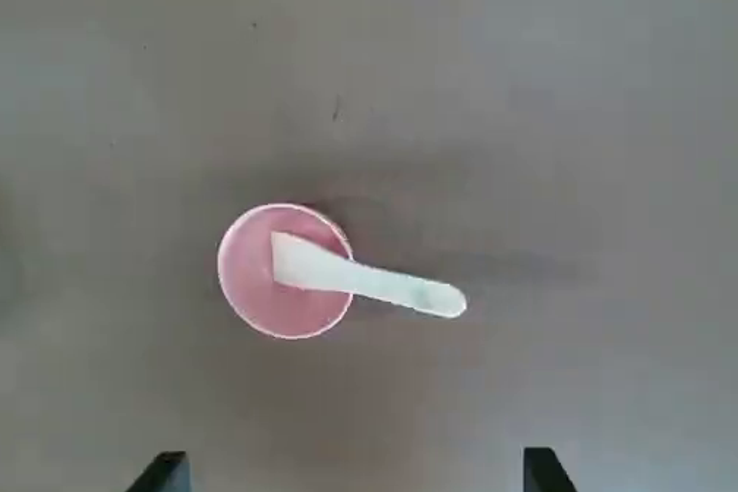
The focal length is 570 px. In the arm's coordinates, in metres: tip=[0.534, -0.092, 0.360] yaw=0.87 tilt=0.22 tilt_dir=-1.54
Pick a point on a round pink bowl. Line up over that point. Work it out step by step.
Round pink bowl: pixel (281, 311)
Where the gripper would land: (452, 210)
Gap right in the image ~ -0.147 m
Gap up in the image ~ -0.088 m
Image right, in the arm's axes = (cos(yaw), sin(yaw)) = (cos(0.87), sin(0.87)) = (0.645, 0.764)
Image up, in the arm's axes = (-sin(yaw), cos(yaw)) = (-0.764, 0.645)
Move = gap right * image right + gap up * image up = -0.147 * (0.645, 0.764) + (-0.088) * (-0.764, 0.645) = (-0.028, -0.169) m
New position = tip + move = (0.534, -0.092) + (-0.028, -0.169) = (0.506, -0.261) m
Length of the move = sqrt((-0.028)**2 + (-0.169)**2) = 0.171 m
Lined up already (within 0.02 m)? 0.171 >= 0.02, so no
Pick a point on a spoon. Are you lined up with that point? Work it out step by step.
Spoon: pixel (305, 265)
Where the gripper would land: (452, 210)
Gap right in the image ~ -0.126 m
Gap up in the image ~ -0.046 m
Image right, in the arm's axes = (cos(yaw), sin(yaw)) = (cos(0.87), sin(0.87)) = (0.645, 0.764)
Image up, in the arm's axes = (-sin(yaw), cos(yaw)) = (-0.764, 0.645)
Move = gap right * image right + gap up * image up = -0.126 * (0.645, 0.764) + (-0.046) * (-0.764, 0.645) = (-0.046, -0.126) m
New position = tip + move = (0.534, -0.092) + (-0.046, -0.126) = (0.488, -0.218) m
Length of the move = sqrt((-0.046)**2 + (-0.126)**2) = 0.134 m
Lined up (within 0.02 m)? 0.134 >= 0.02, so no
